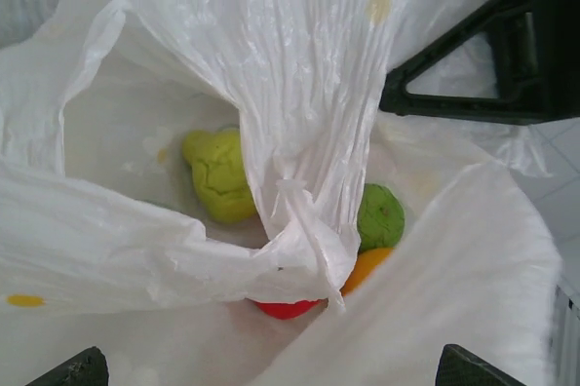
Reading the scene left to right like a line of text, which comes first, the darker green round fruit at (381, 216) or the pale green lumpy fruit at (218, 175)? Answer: the pale green lumpy fruit
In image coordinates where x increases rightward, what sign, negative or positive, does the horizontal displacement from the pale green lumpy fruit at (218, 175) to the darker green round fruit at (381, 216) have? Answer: positive
